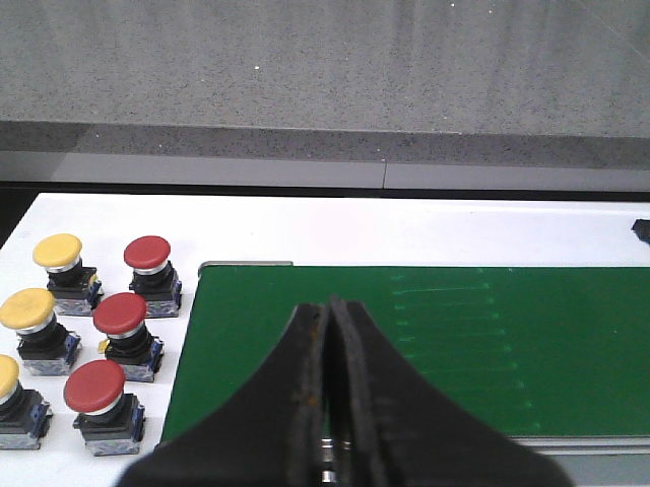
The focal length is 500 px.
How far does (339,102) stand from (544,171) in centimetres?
25.2

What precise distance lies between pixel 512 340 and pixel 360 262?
191mm

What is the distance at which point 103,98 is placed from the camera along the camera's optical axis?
0.58 metres

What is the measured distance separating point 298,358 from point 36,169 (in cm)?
61.6

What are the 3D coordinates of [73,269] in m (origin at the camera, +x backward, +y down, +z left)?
(-0.436, 0.040, 0.218)

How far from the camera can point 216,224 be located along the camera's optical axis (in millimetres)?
568

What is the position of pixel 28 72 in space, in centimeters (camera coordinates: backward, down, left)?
(-62.9, -18.7, 36.9)

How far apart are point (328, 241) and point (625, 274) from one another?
0.28 meters

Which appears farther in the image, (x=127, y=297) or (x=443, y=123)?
(x=443, y=123)

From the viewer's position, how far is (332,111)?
0.58 m

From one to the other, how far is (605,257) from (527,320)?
210 millimetres

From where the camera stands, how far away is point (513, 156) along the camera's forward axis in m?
0.57

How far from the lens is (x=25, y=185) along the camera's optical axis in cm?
61.1

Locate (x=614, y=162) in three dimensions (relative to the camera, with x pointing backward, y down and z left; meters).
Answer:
(-0.571, -0.068, -0.326)

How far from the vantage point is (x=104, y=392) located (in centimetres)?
33.2

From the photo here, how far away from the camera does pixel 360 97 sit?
605 millimetres

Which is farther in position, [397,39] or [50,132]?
[397,39]

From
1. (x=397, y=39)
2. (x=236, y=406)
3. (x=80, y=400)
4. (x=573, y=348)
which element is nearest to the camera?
(x=236, y=406)

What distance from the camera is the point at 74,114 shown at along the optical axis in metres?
0.56

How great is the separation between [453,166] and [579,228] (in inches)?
6.15

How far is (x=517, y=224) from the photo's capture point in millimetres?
576

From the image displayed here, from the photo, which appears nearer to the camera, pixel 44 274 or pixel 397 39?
pixel 44 274

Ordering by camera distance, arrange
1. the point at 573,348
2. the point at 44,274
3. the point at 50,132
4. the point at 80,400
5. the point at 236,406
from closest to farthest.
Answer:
1. the point at 236,406
2. the point at 80,400
3. the point at 573,348
4. the point at 44,274
5. the point at 50,132
